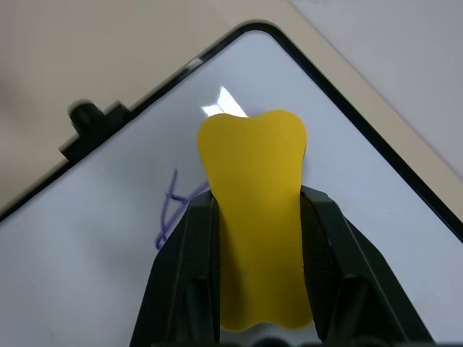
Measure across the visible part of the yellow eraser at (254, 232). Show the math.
True size ≈ 6.6 cm
Opposite edges: (251, 117), (258, 323)
Apparent size = sqrt((258 - 251)^2 + (323 - 117)^2) = 206 px
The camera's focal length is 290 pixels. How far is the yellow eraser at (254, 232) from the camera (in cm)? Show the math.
Depth = focal length * true size / apparent size = 290 * 6.6 / 206 = 9.3 cm
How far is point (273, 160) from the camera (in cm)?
9.3
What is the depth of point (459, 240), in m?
0.10
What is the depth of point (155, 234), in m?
0.12
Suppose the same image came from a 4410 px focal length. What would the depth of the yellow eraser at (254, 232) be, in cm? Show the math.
Depth = focal length * true size / apparent size = 4410 * 6.6 / 206 = 141.3 cm
